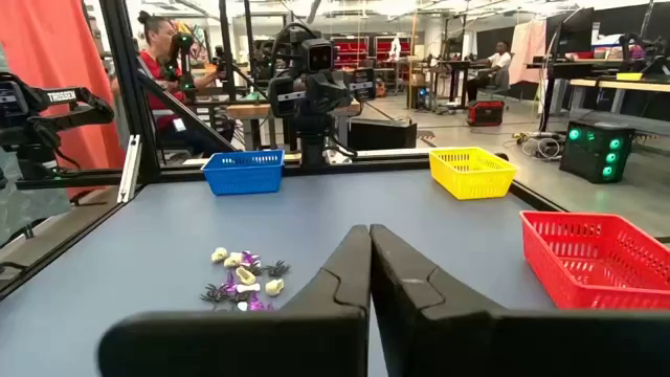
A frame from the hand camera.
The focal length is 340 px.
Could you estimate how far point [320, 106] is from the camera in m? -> 0.58
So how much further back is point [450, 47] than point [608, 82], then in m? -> 1.58
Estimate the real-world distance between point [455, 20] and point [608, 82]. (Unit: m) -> 2.05
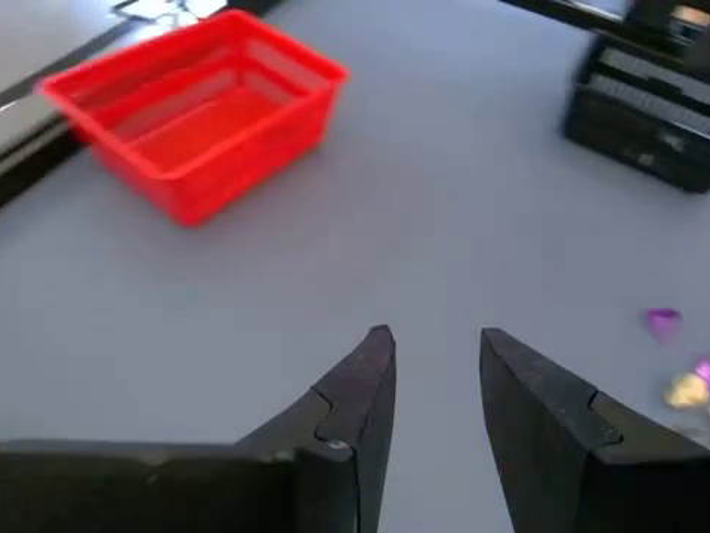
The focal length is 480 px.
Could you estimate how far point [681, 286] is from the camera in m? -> 0.31
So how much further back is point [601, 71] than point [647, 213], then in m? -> 0.08
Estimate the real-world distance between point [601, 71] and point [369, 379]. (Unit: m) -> 0.47
